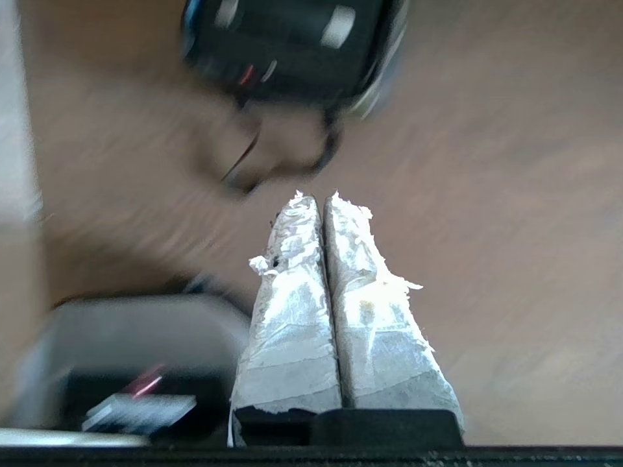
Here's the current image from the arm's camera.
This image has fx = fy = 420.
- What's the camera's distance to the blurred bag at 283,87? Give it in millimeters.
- ~592 mm
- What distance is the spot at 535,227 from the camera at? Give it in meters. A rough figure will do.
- ~0.68 m
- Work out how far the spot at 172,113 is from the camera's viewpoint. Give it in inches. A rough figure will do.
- ~31 in
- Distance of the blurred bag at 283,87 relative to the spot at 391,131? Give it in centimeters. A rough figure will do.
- ~21 cm
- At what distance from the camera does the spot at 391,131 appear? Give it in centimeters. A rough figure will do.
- ~71 cm
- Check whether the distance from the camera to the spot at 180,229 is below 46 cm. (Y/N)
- N
